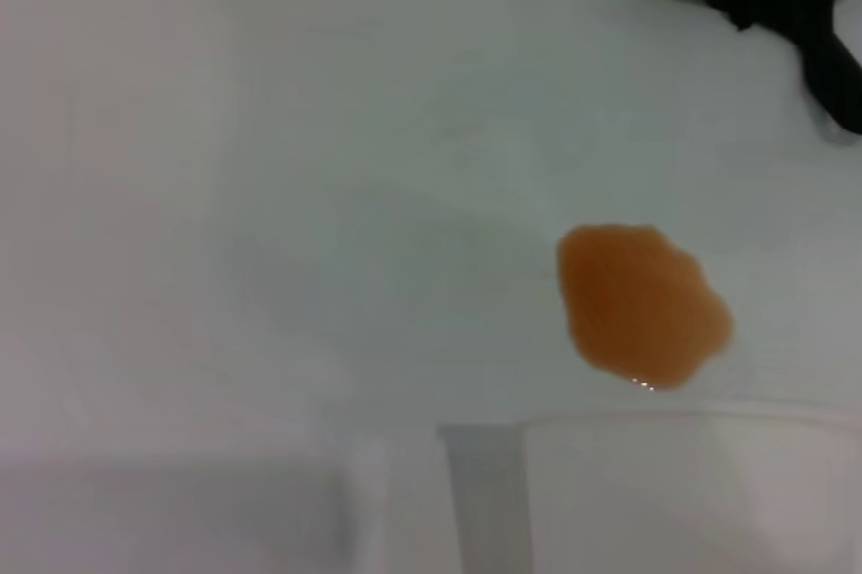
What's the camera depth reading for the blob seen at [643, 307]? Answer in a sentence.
Its depth is about 250 millimetres.

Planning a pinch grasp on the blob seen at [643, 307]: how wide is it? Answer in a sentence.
That'd be about 50 millimetres.

